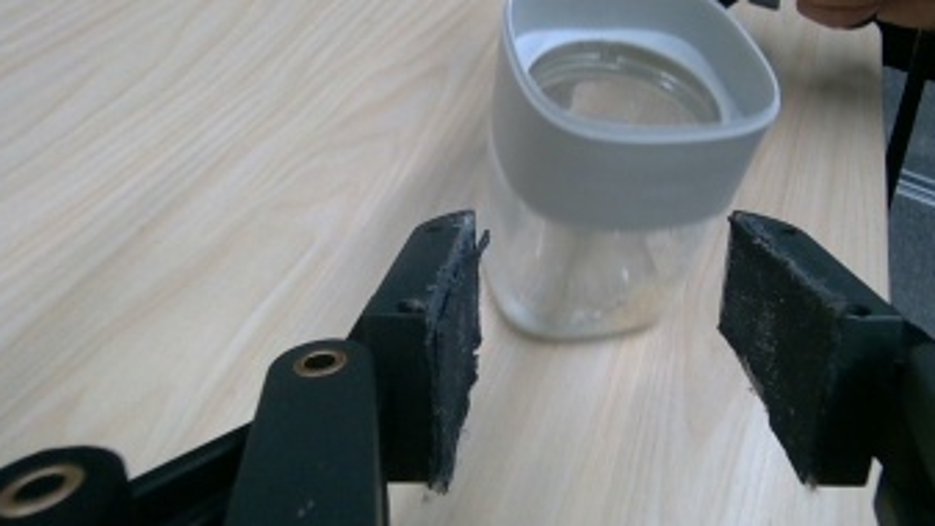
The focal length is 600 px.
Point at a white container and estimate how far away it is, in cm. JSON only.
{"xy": [637, 89], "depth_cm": 20.4}
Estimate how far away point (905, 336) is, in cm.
7.5
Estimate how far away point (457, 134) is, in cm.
28.6
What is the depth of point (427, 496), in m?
0.18
